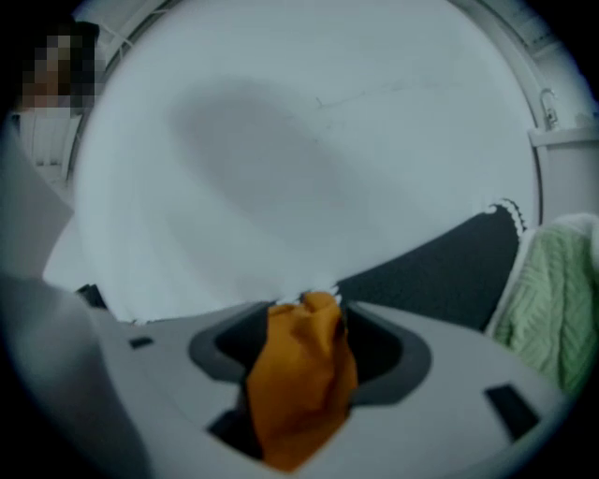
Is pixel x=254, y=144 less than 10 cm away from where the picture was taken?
No.
